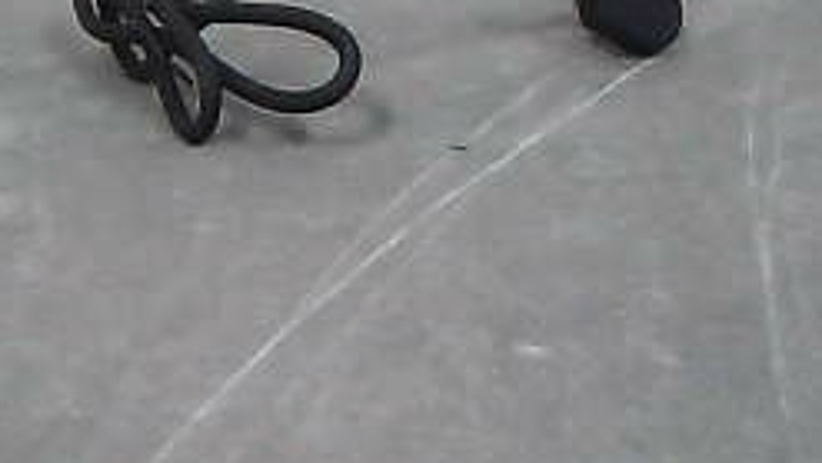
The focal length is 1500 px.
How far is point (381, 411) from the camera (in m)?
0.362
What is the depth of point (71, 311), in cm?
41.0
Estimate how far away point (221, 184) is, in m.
0.470
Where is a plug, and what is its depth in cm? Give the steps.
Location: (633, 4)
Edges: (577, 1), (680, 1)
Span in pixels = 680 - 577 = 103 px
True span ≈ 3.5 cm
Depth = focal length * true span / span in pixels = 1500 * 3.5 / 103 = 51.0 cm
